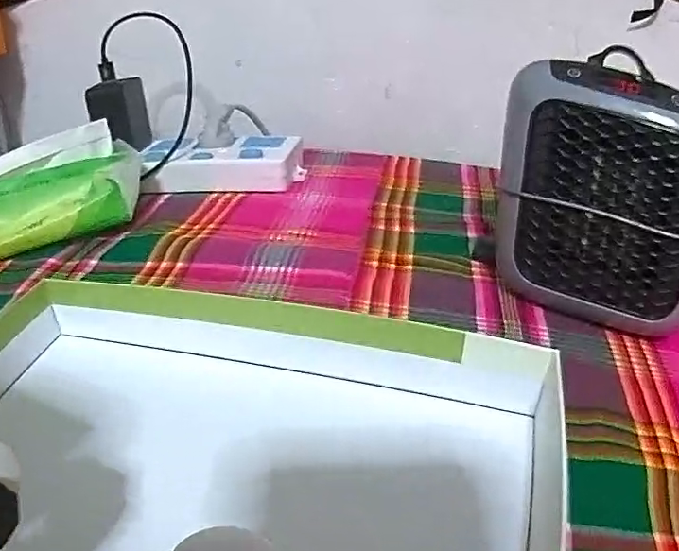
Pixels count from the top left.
Would you say the spot at pixel (x=257, y=200) lies more than 75 cm from where the camera is? Return a boolean.
Answer: false
Estimate the distance between the camera and the spot at pixel (x=365, y=406). Measure in cm.
Answer: 23.4
What's the z-distance of the spot at pixel (x=411, y=356) from the camera? Measure in cm.
Answer: 23.4
How do the spot at pixel (x=269, y=420) and the spot at pixel (x=307, y=289) compare, which is closer to the camera?
Answer: spot at pixel (x=269, y=420)
Tell me the distance from the camera to the spot at pixel (x=9, y=370). Measure in cm.
Answer: 24.1
Kindly provide the distance between the spot at pixel (x=257, y=200) and the spot at pixel (x=365, y=406). Measure in cm.
Answer: 24.0
Length of the straight line joining the spot at pixel (x=307, y=289) and the spot at pixel (x=9, y=370)? Measure in cm.
Answer: 16.1
